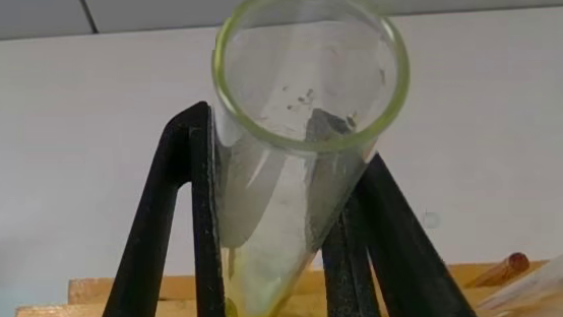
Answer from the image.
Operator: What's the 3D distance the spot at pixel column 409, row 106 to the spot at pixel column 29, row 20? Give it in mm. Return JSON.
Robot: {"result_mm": 231}
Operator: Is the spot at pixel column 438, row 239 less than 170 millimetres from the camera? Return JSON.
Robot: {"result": false}
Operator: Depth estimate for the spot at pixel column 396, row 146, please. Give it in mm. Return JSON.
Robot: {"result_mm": 371}
